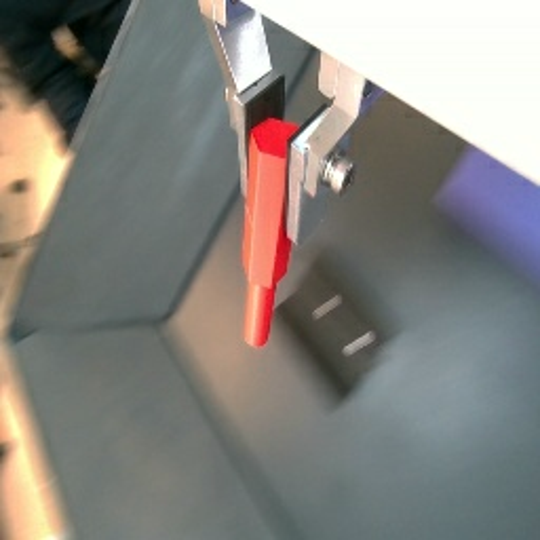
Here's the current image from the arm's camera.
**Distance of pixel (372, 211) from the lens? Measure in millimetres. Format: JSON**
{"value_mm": 405}

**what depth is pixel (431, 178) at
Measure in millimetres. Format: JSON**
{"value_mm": 377}

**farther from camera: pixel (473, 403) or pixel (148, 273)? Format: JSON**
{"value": "pixel (148, 273)"}

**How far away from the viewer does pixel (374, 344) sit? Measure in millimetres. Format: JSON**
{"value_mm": 383}

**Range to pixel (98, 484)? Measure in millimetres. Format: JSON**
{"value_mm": 423}

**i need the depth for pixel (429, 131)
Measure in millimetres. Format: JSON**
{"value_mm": 383}

